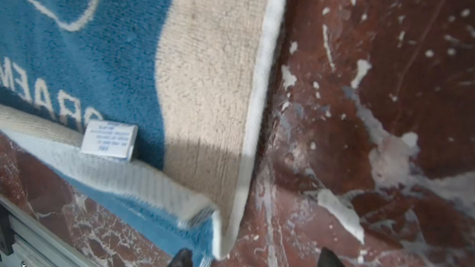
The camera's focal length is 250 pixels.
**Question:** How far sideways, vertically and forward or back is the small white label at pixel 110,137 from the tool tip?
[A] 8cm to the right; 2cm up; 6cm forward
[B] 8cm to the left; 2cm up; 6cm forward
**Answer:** B

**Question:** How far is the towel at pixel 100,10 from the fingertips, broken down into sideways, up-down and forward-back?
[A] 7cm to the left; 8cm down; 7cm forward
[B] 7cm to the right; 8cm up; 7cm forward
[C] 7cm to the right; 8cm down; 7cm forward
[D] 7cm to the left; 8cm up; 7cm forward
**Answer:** D

